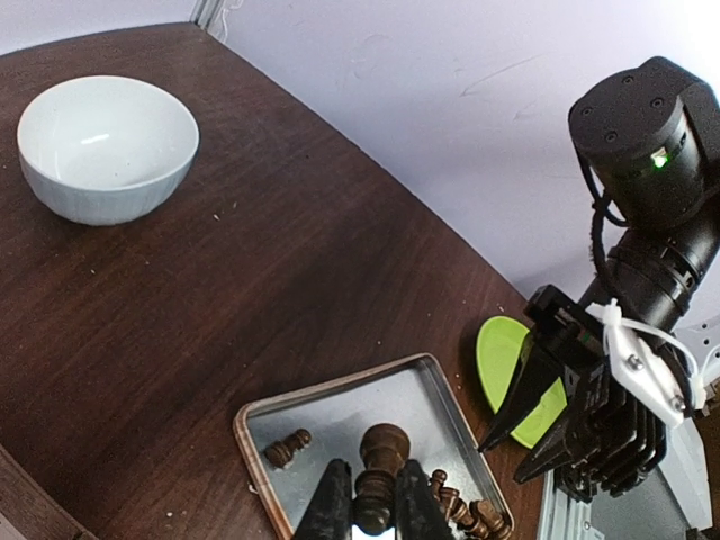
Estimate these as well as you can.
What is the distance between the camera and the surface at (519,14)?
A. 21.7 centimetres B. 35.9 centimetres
B.
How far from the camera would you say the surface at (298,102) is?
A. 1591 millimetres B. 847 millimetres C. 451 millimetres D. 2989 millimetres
C.
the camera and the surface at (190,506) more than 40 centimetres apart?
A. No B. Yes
A.
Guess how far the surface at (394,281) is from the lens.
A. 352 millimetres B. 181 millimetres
A.
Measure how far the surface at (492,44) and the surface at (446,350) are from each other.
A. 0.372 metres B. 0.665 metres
A.
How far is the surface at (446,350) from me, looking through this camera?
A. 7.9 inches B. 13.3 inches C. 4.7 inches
B.
